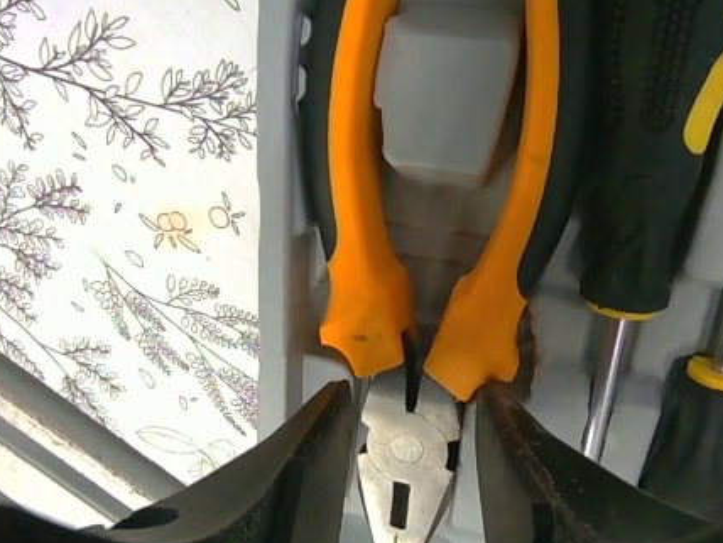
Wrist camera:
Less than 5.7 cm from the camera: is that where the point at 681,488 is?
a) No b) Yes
a)
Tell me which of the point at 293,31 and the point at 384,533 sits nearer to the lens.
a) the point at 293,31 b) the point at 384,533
a)
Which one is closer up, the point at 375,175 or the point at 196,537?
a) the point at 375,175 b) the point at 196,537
b)
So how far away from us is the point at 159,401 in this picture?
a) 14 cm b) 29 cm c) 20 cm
c)
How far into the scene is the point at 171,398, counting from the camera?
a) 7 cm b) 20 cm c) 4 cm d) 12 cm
b)
